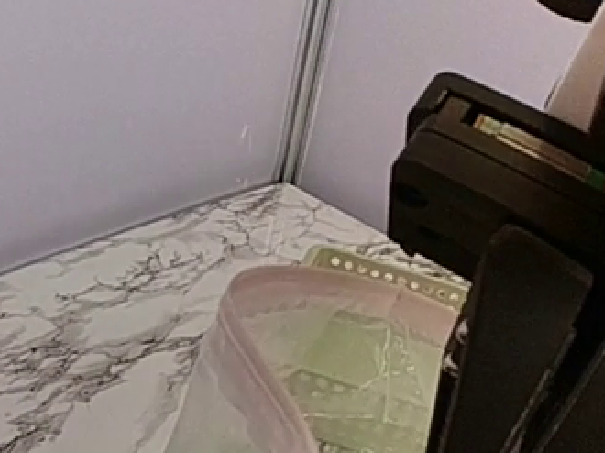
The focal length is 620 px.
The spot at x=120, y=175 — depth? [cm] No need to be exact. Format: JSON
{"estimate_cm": 76}
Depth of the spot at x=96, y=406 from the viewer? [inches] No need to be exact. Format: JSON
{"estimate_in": 20}
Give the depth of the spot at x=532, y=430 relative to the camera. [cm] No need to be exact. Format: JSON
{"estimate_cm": 10}
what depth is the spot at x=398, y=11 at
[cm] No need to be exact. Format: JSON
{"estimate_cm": 86}
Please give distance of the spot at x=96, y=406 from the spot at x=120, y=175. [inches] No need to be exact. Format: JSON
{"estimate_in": 14}
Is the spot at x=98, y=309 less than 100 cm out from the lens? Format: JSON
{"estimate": true}
